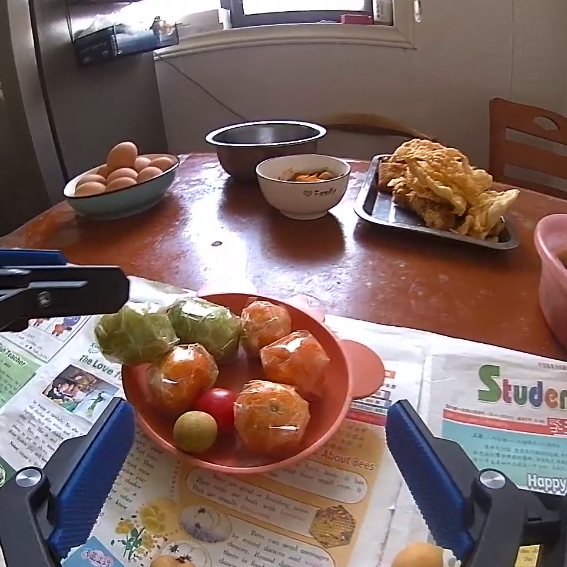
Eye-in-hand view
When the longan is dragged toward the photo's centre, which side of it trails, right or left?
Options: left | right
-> left
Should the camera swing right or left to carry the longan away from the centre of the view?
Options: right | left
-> right
